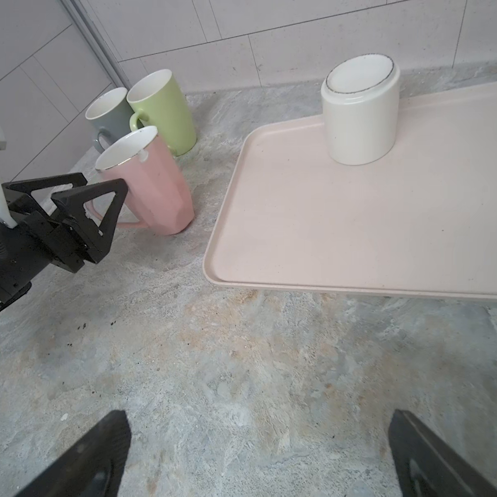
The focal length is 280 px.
Input: False or true: from the camera, it is false that the handle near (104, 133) is right of the white mug near (360, 85)?
Output: true
Input: A sideways reach starts at the handle and ends at the white mug near (360, 85). Which image direction is that, left or right?
Output: right
Input: Bucketing x into two bins where bin 0 is the right half, which does the part of the beige tray near (496, 209) fall in, column 0 or column 1?
Output: column 0
Input: To bring the camera into contact with one of the handle or the pink mug near (137, 159), which needs more travel?
Output: the handle
